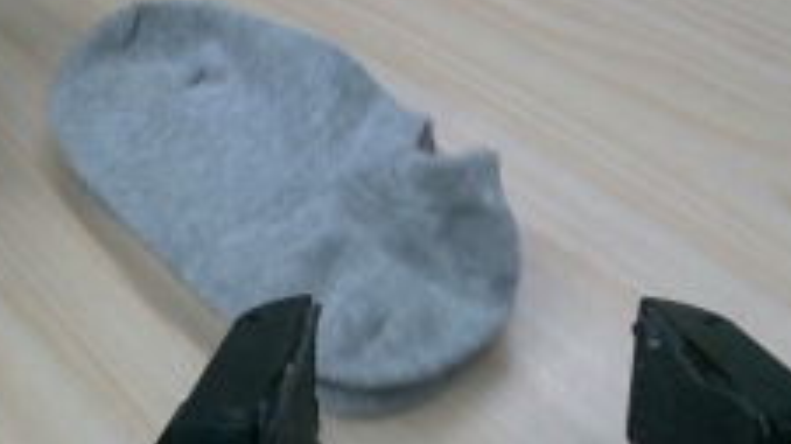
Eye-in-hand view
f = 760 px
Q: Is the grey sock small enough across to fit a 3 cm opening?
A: No
